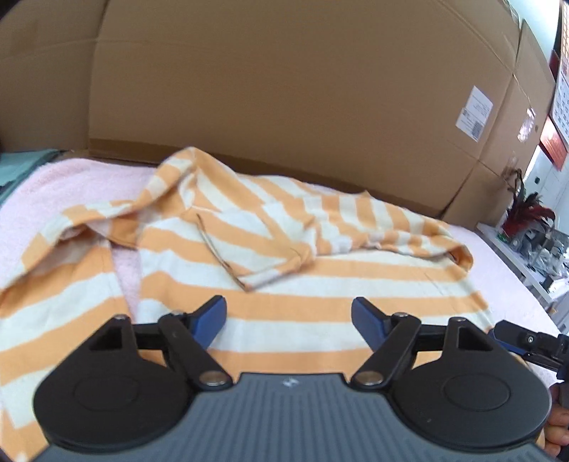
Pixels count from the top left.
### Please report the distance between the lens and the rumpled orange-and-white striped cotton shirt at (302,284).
Approx. 21.3 cm.

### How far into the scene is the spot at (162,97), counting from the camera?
Approx. 26.6 cm.

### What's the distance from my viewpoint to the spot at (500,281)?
Approx. 34.6 cm.

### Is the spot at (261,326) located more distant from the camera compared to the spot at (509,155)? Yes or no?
No.

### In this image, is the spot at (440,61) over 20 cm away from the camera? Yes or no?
Yes.

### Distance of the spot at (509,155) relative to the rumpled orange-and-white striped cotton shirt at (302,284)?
Approx. 61.4 cm.

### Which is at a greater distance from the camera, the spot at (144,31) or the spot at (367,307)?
The spot at (144,31).

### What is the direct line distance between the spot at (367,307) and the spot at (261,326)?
Approx. 7.1 cm.

